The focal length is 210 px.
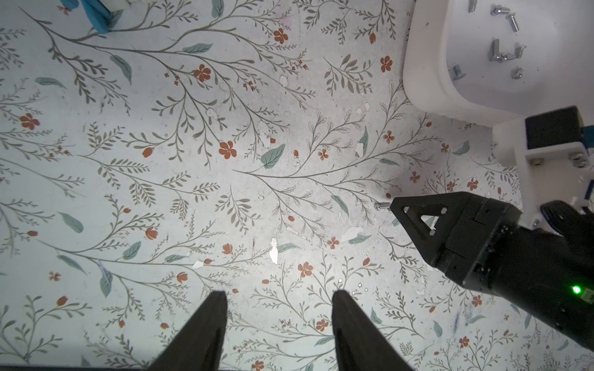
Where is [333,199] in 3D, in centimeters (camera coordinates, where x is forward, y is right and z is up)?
(24.9, 6.0, -1.7)

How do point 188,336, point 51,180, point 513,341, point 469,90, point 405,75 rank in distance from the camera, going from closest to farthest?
point 188,336, point 51,180, point 405,75, point 469,90, point 513,341

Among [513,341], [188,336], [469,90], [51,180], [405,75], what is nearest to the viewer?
[188,336]

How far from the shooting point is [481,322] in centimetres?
31.6

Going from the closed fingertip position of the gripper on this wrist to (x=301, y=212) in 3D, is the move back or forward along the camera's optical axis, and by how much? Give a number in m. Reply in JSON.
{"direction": "forward", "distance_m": 0.149}

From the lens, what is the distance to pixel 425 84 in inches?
8.33

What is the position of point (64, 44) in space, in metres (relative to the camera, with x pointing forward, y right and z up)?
(0.186, -0.195, 0.118)

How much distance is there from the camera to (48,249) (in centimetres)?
20.4

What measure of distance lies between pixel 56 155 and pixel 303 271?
275 mm

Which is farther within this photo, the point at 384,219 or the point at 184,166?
the point at 384,219

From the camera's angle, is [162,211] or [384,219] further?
[384,219]

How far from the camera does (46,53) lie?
18.5 cm

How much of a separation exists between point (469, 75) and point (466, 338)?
0.352 m

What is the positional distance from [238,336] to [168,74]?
0.279 meters

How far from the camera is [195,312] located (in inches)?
3.19

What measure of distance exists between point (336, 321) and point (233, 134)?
187mm

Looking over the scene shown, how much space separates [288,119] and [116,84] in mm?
167

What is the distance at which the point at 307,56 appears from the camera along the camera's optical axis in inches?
8.81

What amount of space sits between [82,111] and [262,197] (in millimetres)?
187

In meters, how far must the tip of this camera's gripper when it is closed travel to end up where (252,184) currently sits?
0.148

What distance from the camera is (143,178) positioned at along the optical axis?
0.211m

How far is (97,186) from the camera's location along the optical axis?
205 mm

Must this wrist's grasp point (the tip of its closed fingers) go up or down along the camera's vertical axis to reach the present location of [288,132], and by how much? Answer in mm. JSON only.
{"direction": "up", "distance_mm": 104}

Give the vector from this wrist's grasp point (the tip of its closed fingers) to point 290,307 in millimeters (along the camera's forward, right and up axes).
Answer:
(160, 10, -91)

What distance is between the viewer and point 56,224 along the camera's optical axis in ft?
0.663

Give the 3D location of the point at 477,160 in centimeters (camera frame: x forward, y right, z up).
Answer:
(27.8, 26.0, 3.0)

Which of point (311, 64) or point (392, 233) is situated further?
point (392, 233)
